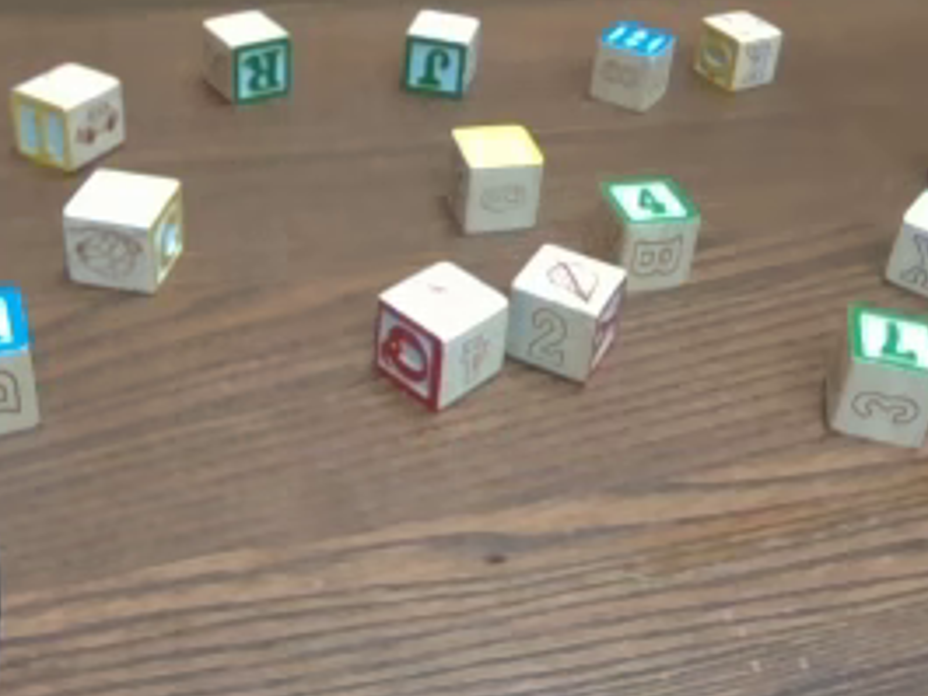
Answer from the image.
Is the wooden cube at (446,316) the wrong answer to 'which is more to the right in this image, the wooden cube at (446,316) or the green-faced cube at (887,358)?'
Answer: yes
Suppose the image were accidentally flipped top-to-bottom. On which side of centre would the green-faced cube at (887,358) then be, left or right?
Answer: right
